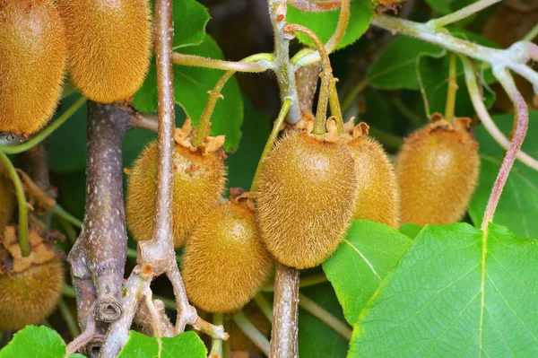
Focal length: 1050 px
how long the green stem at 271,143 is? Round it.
In the real world, the longest dimension of the green stem at 271,143 is about 0.05 metres.

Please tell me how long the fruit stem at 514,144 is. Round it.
From one end to the other, the fruit stem at 514,144 is roughly 0.08 metres.

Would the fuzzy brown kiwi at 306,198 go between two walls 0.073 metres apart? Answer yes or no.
yes

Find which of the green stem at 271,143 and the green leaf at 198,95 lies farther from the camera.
Between the green stem at 271,143 and the green leaf at 198,95, the more distant from the lens is the green leaf.

